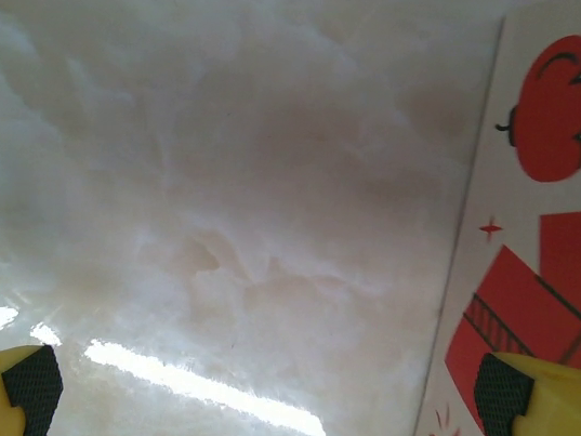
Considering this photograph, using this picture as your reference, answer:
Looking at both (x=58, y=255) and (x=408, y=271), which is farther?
(x=408, y=271)

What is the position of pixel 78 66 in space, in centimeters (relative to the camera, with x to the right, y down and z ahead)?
(-5.9, -4.3, 11.5)

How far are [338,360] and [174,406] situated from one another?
5.7cm

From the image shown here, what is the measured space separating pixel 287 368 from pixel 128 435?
57 mm

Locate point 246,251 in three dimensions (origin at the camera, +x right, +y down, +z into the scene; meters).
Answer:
(-0.014, 0.011, 0.135)

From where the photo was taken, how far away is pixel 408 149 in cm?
14.0

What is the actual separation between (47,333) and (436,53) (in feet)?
0.491

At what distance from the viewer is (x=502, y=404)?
0.292 feet

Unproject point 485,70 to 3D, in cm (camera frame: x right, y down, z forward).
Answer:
(6.3, -4.8, 14.1)

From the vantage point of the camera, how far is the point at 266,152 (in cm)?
13.1

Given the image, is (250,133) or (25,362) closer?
(25,362)

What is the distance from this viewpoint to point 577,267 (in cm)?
10.0

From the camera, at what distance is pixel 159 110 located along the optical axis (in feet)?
0.399

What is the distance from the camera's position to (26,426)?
0.081m

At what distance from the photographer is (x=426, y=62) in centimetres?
13.6

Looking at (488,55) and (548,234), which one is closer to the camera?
(548,234)

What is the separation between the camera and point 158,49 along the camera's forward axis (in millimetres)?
119

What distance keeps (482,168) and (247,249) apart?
0.261 ft

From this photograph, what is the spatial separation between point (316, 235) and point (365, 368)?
5.2 centimetres

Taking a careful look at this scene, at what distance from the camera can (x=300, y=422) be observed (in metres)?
0.150

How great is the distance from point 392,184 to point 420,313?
0.047m

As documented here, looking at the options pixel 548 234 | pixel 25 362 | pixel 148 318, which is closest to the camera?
pixel 25 362

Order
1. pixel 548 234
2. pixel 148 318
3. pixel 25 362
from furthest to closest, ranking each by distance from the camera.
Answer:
pixel 148 318 → pixel 548 234 → pixel 25 362
